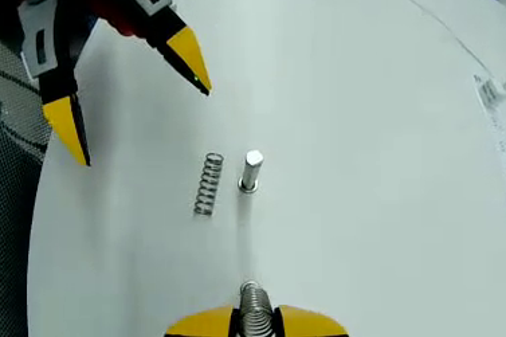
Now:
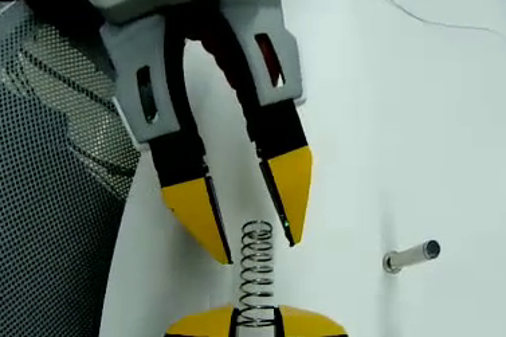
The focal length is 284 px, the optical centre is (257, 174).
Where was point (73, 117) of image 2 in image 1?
[5, 102]
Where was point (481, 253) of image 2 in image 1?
[351, 179]
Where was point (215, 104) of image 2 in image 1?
[107, 77]
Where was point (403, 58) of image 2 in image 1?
[277, 18]
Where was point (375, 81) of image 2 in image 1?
[244, 40]
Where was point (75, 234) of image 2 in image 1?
[10, 198]
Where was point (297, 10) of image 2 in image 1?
out of view
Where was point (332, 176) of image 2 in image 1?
[195, 121]
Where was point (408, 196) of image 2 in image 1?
[266, 132]
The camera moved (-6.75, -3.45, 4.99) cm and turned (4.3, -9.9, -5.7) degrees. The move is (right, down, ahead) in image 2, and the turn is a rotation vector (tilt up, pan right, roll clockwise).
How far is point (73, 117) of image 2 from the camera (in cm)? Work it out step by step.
Match in image 1: (5, 102)
Lens distortion: too large to triangulate
Estimated depth ≈ 21.9 cm
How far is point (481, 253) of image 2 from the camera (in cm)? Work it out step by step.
Match in image 1: (351, 179)
Lens distortion: too large to triangulate
Estimated depth ≈ 18.5 cm
